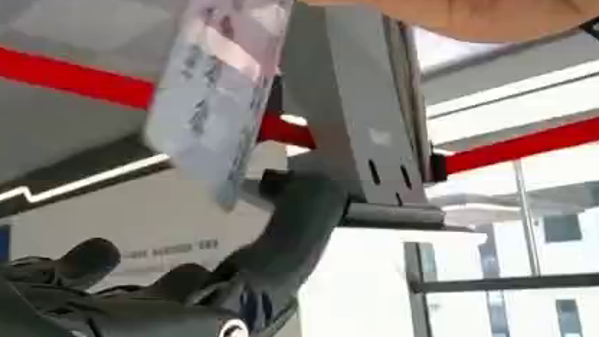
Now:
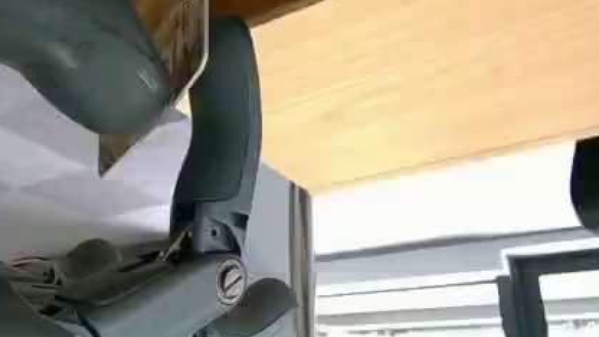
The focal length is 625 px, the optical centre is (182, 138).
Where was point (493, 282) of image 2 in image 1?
out of view
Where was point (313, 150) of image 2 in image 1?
out of view
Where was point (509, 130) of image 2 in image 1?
out of view
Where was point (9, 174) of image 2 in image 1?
[98, 37]
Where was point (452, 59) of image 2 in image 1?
out of view
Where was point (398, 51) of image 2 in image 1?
out of view
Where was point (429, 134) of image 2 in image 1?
out of view
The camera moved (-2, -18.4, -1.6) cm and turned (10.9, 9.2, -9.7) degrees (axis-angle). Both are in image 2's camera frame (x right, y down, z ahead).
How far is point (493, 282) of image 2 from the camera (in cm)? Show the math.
In image 1: out of view, so can't triangulate
Depth by eye: about 335.4 cm
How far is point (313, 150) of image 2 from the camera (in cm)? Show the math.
In image 1: out of view, so can't triangulate
Depth by eye: about 53.7 cm
